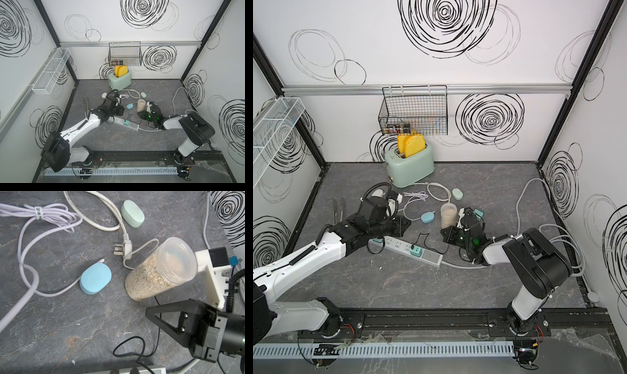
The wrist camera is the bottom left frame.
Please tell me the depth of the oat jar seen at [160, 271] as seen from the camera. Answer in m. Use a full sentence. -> The oat jar seen at [160, 271] sits 0.211 meters from the camera.
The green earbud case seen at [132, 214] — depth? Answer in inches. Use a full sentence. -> From the lens, the green earbud case seen at [132, 214] is about 13.0 inches away.
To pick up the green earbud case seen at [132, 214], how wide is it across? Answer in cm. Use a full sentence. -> The width of the green earbud case seen at [132, 214] is 5.9 centimeters.
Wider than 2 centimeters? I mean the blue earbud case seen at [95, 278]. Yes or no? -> yes
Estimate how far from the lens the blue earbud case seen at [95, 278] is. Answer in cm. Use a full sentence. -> From the viewpoint of this photo, the blue earbud case seen at [95, 278] is 24.7 centimeters away.
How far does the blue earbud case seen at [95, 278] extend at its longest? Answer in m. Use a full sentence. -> Measured end to end, the blue earbud case seen at [95, 278] is approximately 0.061 meters.
